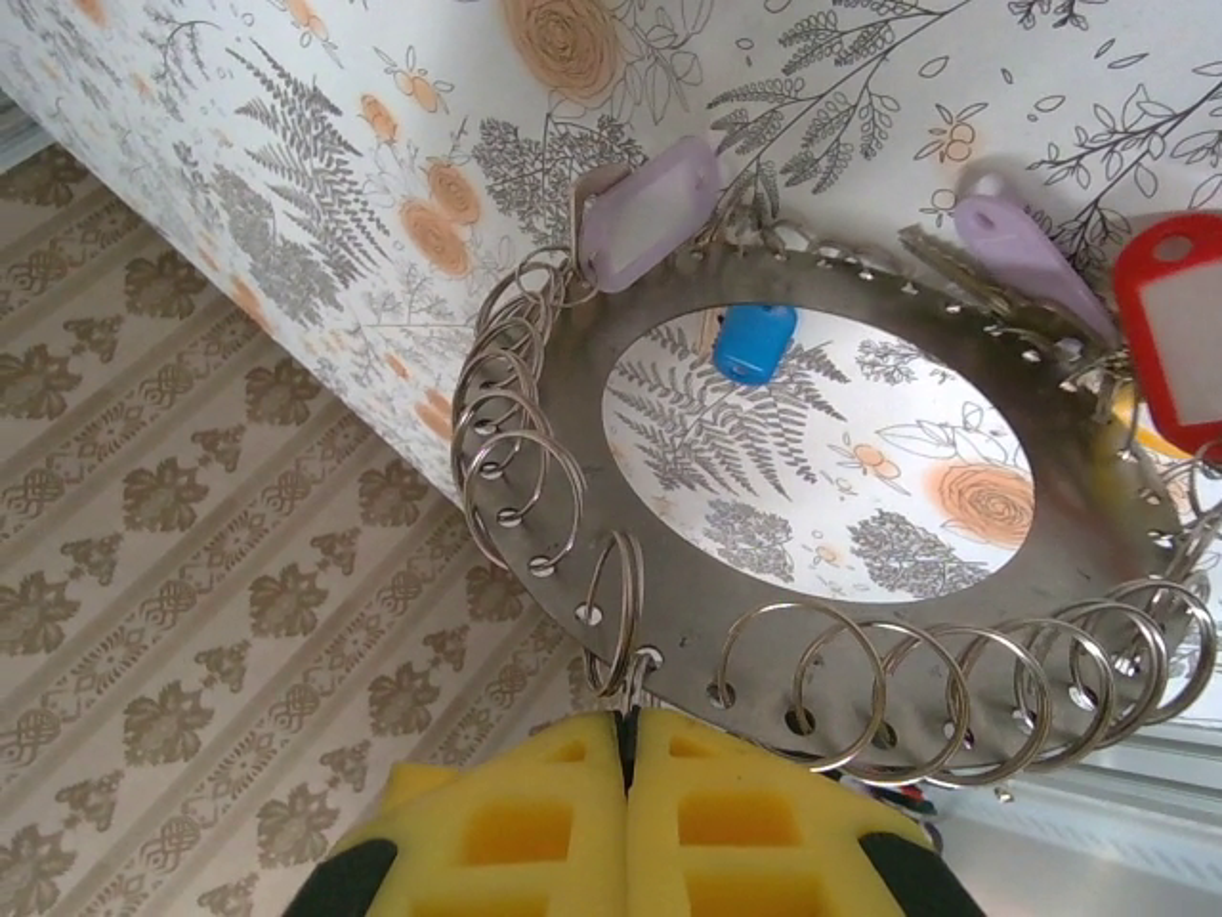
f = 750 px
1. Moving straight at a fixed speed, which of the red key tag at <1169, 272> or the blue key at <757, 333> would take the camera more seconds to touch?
the blue key
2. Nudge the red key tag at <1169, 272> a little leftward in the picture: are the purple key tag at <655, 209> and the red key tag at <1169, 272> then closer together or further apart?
closer together
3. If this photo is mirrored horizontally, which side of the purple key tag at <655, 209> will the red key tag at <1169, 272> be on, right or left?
left
